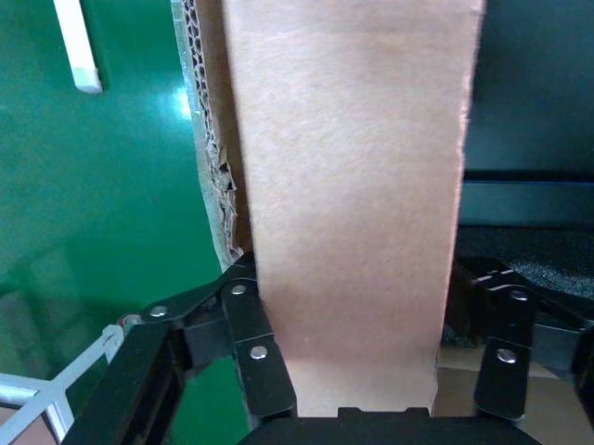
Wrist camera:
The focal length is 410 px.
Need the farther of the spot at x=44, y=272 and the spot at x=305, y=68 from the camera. spot at x=44, y=272
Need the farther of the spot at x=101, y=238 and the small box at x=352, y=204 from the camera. spot at x=101, y=238
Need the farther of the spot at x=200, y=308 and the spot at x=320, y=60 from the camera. spot at x=200, y=308
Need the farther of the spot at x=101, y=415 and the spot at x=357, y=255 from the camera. spot at x=357, y=255
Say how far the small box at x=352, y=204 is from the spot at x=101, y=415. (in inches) 2.9
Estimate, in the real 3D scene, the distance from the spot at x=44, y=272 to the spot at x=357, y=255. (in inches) 51.3
